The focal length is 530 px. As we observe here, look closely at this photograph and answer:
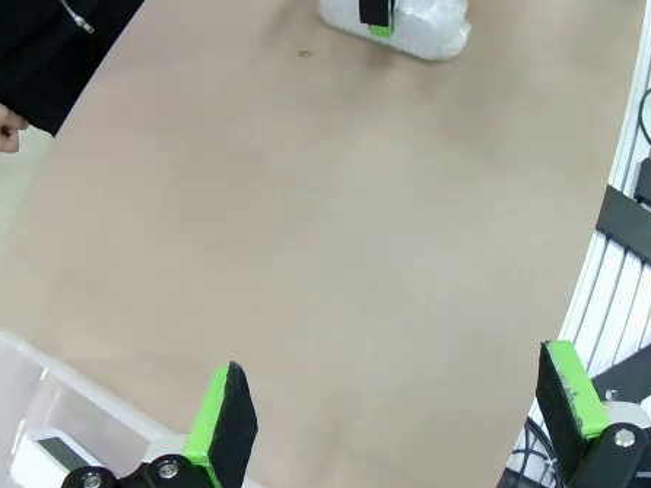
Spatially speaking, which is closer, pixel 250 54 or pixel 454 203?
pixel 454 203

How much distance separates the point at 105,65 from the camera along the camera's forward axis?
592 mm

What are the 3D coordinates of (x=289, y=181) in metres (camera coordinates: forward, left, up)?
(0.531, 0.036, 0.062)

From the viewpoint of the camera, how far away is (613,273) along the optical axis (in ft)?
2.013

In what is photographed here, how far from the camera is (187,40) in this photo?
58.6cm

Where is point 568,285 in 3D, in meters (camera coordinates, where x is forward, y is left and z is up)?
(0.478, -0.236, -0.043)

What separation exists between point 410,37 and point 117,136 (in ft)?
1.126

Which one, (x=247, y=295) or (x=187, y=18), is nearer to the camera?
(x=247, y=295)

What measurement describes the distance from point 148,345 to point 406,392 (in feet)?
0.843

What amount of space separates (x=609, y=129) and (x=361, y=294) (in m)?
0.324

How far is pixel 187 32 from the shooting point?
589 millimetres

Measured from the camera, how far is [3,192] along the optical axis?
162.2cm

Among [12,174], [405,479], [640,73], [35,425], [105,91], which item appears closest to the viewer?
[405,479]

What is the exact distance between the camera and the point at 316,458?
1.531ft

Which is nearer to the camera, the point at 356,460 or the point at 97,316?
the point at 356,460

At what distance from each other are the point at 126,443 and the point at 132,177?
0.281m

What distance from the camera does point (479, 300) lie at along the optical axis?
485 mm

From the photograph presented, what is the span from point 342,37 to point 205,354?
371 mm

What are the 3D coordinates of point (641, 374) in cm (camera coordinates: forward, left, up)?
(56.5, -39.1, -16.9)

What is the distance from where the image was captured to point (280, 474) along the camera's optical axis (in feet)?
1.531

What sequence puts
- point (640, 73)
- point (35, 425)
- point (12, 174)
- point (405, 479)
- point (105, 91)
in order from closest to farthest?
point (405, 479) → point (35, 425) → point (105, 91) → point (640, 73) → point (12, 174)

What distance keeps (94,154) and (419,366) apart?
0.422 m

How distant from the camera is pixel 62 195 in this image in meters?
0.556
